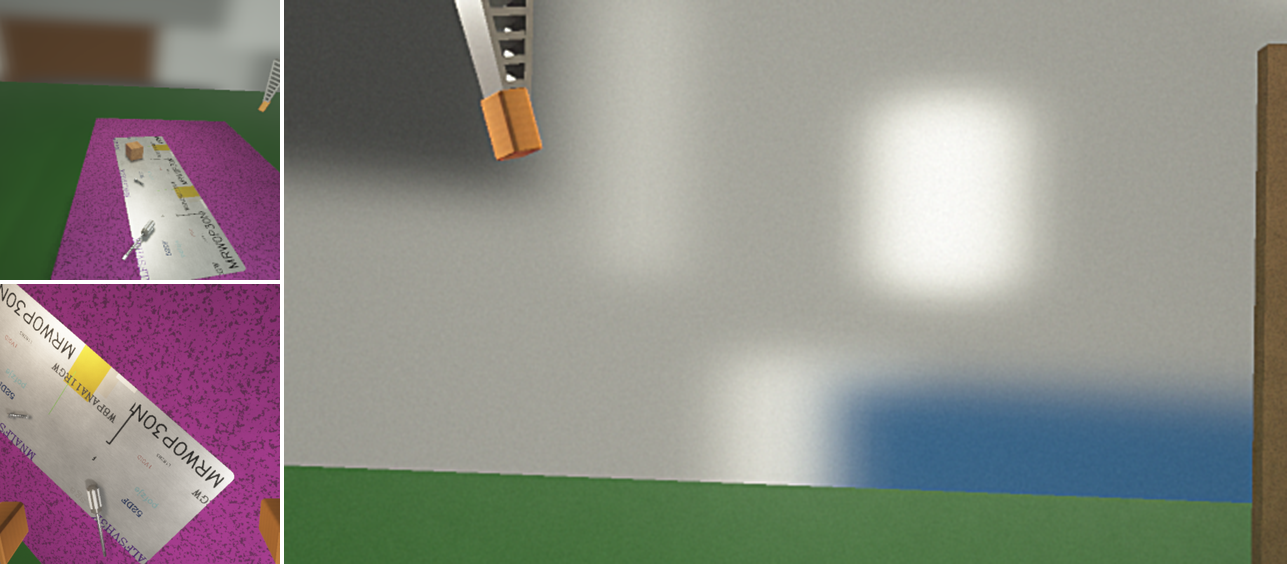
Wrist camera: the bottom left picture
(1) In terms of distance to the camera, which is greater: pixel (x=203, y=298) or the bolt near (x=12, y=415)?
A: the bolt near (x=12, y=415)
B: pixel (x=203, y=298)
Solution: A
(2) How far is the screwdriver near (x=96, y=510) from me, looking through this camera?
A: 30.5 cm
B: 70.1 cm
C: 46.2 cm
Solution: C
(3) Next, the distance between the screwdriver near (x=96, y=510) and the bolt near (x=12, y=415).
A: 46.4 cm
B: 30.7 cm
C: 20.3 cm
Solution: C
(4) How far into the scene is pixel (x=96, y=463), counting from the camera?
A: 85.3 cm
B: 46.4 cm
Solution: B
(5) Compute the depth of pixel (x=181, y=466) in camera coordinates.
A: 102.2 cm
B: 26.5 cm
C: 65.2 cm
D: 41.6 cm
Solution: D
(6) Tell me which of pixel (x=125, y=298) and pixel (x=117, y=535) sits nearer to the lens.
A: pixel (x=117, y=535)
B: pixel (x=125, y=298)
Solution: B
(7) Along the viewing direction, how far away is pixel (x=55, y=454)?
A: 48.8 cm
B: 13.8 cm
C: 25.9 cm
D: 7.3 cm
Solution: A
